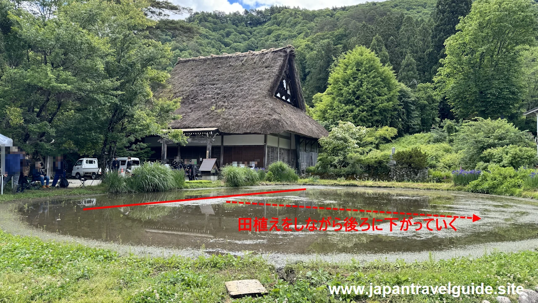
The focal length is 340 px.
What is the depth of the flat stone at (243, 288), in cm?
285.7
